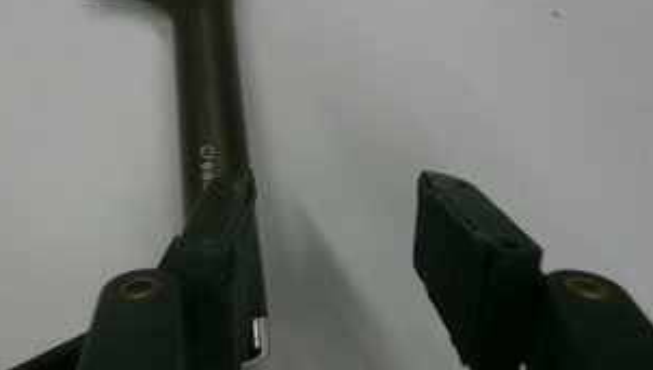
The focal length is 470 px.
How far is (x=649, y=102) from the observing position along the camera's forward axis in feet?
0.56

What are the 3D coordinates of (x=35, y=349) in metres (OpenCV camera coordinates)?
(-0.074, 0.042, 0.115)

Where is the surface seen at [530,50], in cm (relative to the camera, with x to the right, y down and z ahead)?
(7.1, -4.7, 16.9)

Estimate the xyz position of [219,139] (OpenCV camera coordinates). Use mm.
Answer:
(-29, -12, 126)

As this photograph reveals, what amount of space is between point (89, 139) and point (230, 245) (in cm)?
8.3

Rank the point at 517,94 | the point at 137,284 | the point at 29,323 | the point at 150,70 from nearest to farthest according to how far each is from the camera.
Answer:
the point at 137,284 → the point at 29,323 → the point at 150,70 → the point at 517,94

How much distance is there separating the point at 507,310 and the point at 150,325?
5.2 centimetres

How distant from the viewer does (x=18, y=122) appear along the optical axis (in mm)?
131

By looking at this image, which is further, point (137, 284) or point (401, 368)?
point (401, 368)

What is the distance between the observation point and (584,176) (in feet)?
0.52

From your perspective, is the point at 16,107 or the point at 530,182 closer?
the point at 16,107

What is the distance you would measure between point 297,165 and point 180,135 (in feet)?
0.12

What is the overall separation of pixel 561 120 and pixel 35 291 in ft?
0.55

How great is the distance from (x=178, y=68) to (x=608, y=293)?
11.6cm

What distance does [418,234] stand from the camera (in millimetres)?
99

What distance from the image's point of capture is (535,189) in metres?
0.15

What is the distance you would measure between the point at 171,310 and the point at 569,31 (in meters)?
0.17

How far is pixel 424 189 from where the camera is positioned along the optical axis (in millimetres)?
95

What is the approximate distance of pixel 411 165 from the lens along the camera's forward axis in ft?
0.49

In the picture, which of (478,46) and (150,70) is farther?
(478,46)

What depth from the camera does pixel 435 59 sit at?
161 millimetres

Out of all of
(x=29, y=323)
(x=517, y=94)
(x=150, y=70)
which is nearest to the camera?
(x=29, y=323)

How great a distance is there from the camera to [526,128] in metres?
0.16
